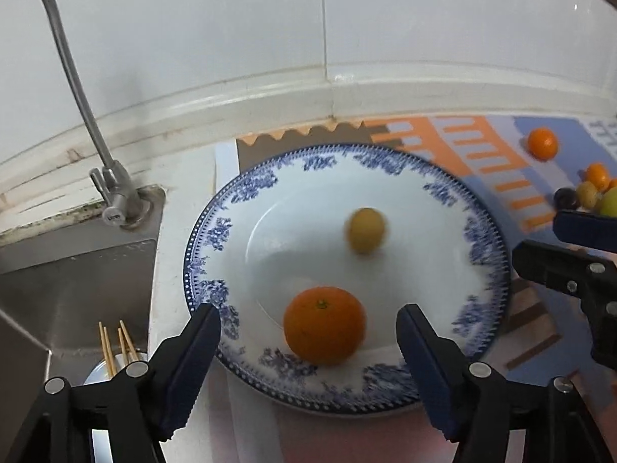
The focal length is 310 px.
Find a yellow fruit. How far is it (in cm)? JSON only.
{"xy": [366, 228], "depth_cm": 19.0}
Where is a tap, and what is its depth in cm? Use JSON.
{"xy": [125, 207], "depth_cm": 23.2}
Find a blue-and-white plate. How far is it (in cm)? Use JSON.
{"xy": [268, 239], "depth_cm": 21.2}
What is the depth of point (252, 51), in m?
0.27
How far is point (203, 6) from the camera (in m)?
0.23
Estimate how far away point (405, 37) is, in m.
0.29
